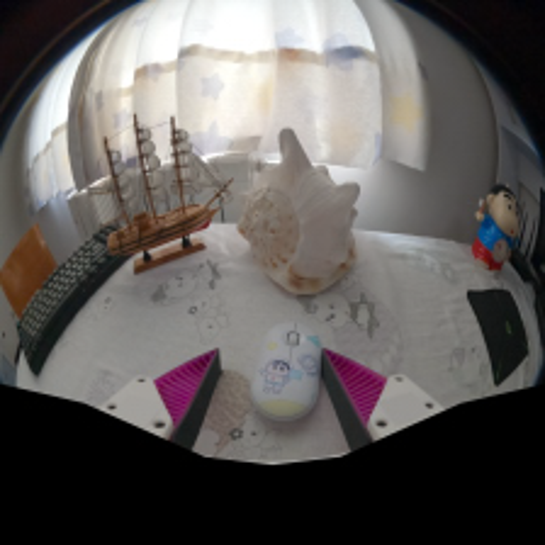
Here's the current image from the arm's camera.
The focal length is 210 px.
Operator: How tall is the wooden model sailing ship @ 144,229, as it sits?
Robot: Its top is 0.200 metres up.
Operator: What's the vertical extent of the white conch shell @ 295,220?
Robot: I'd say 0.161 metres.
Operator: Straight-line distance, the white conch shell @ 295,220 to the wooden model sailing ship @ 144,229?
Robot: About 0.218 metres.
